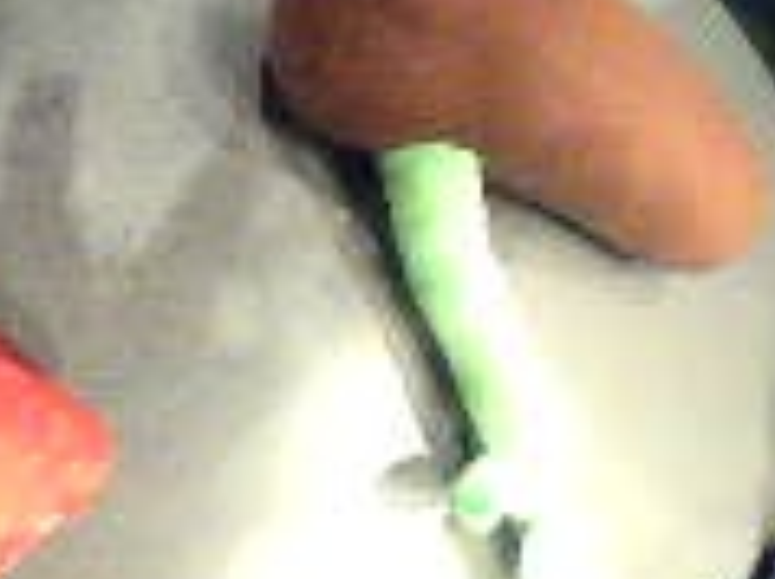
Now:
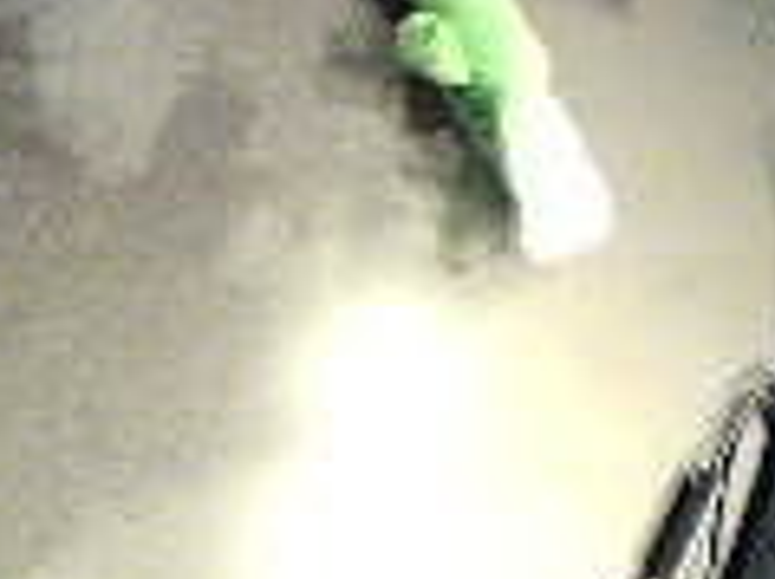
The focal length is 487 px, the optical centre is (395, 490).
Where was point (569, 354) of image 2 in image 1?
out of view
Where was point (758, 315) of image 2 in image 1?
[735, 541]
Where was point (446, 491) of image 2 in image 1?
out of view
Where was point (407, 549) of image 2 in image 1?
out of view
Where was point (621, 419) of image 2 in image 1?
out of view
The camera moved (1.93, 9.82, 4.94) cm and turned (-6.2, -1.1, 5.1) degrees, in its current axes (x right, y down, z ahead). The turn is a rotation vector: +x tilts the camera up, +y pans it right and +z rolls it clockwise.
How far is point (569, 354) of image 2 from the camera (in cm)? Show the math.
In image 1: out of view, so can't triangulate
Depth ≈ 17.0 cm
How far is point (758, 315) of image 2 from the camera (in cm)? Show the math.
In image 1: (735, 541)
Lens distortion: too large to triangulate
Depth ≈ 26.4 cm
